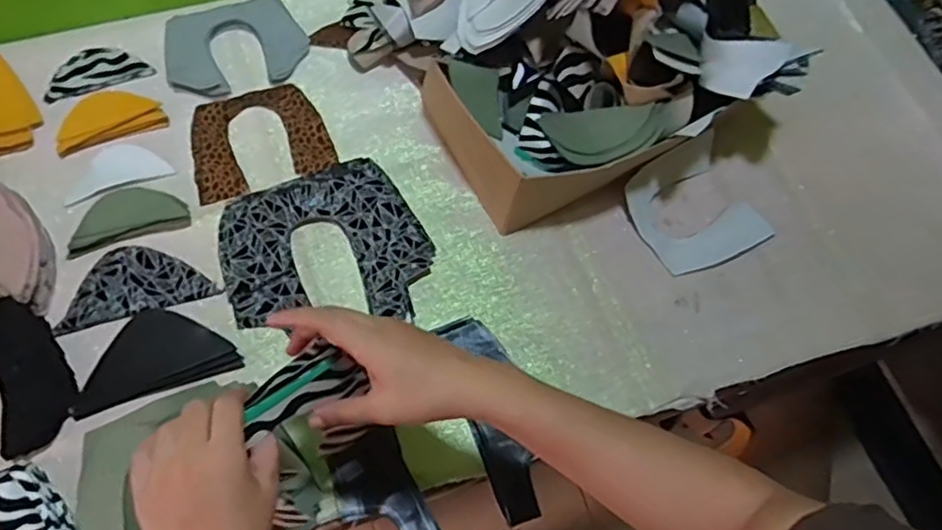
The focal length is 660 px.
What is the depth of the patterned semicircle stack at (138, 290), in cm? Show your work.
Edges: (54, 329), (219, 287)
Physical span ~ 16.6 cm
Span in pixels = sqrt((219 - 54)**2 + (329 - 287)**2) = 170 px
Distance = focal length * physical span / span in pixels = 660 * 16.6 / 170 = 64.4 cm
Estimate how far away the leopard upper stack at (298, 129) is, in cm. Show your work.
Edges: (193, 164), (326, 126)
Physical span ~ 15.0 cm
Span in pixels = sqrt((326 - 193)**2 + (164 - 126)**2) = 138 px
Distance = focal length * physical span / span in pixels = 660 * 15.0 / 138 = 71.7 cm
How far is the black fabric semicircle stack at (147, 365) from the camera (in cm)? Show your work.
Edges: (72, 412), (242, 357)
Physical span ~ 16.6 cm
Span in pixels = sqrt((242 - 72)**2 + (412 - 357)**2) = 179 px
Distance = focal length * physical span / span in pixels = 660 * 16.6 / 179 = 61.2 cm
